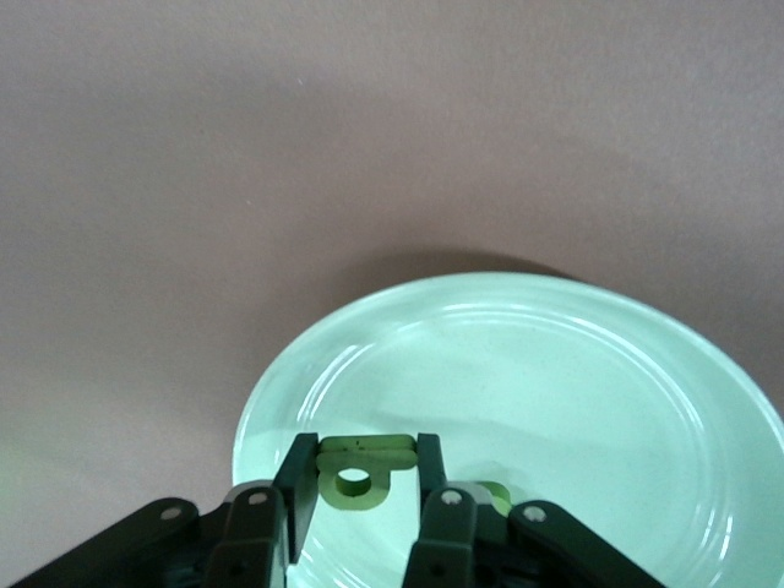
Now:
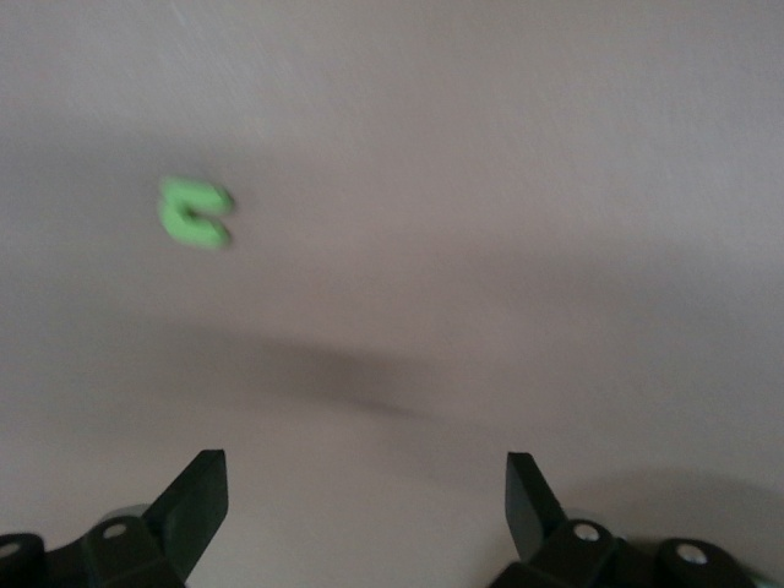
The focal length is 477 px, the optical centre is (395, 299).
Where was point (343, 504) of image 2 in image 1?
[92, 164]
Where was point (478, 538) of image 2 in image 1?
[261, 232]
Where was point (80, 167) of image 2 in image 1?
out of view
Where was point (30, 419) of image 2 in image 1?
out of view
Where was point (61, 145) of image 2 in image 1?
out of view
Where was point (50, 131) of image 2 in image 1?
out of view
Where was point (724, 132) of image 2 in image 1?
out of view
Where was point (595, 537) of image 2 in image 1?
on the gripper
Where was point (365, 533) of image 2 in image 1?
[123, 213]
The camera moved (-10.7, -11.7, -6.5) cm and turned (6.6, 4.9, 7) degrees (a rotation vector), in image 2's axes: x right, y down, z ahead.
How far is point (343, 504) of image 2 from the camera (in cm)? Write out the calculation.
In image 1: (92, 164)
Lens distortion: small
With the camera's turn undone = (92, 164) rotated by (-6.6, -4.9, -7) degrees = (27, 257)
Parallax in x = 27 − 343 = -316 px
Pixels from centre = 27 − 395 = -368 px
Depth = (focal length × move right − pixels from centre × move ahead) / parallax = (477 × (-10.7) − (-368) × (-6.5)) / (-316) = (-5103.9 − 2392) / (-316) = -7495.9 / (-316) = 23.7 cm
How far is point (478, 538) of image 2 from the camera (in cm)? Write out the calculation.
In image 1: (261, 232)
Lens distortion: small
With the camera's turn undone = (261, 232) rotated by (-6.6, -4.9, -7) degrees = (213, 306)
Parallax in x = 213 − 478 = -265 px
Pixels from centre = 213 − 395 = -182 px
Depth = (focal length × move right − pixels from centre × move ahead) / parallax = (477 × (-10.7) − (-182) × (-6.5)) / (-265) = (-5103.9 − 1183) / (-265) = -6286.9 / (-265) = 23.7 cm
